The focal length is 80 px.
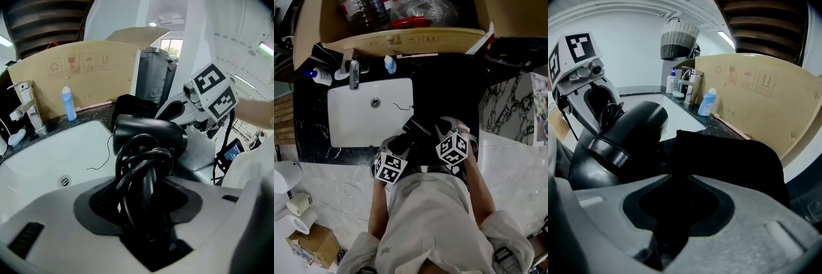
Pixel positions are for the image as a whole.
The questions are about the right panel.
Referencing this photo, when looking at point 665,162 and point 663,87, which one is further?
point 663,87

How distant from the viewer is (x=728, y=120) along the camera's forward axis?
0.315m

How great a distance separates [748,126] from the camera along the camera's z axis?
0.832 ft

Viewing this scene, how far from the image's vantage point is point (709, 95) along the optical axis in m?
0.280

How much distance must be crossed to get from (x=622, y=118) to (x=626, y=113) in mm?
12

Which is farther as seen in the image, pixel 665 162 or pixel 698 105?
pixel 698 105

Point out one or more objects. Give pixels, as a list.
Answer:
- black cloth bag (725, 160)

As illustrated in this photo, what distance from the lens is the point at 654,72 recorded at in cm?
125.0

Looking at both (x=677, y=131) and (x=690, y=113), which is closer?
(x=677, y=131)

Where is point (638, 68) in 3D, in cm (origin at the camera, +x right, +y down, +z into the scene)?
(-81.1, -121.8, 107.2)

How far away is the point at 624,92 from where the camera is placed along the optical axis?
41.2cm

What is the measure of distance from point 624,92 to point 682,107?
1.325 ft

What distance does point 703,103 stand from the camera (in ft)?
0.992

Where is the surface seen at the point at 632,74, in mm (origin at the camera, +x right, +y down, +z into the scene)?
(-928, -1120, 1073)

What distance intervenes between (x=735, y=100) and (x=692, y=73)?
23.2cm

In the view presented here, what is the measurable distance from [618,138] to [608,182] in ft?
0.304

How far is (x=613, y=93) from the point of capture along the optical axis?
0.128 metres

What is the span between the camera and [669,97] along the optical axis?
0.461 m
